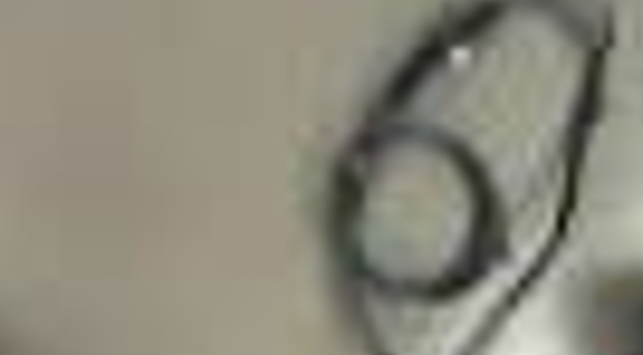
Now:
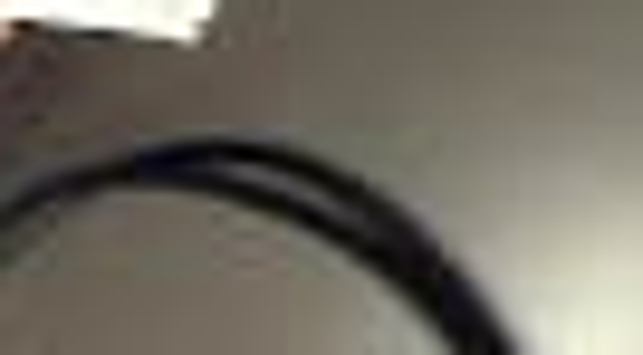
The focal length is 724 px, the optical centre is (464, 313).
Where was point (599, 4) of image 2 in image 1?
out of view
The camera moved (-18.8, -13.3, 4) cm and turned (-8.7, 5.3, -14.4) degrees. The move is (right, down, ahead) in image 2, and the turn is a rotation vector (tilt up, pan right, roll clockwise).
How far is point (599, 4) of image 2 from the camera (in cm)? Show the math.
Same point in image 1: out of view, so can't triangulate
Depth by eye ≈ 18.2 cm
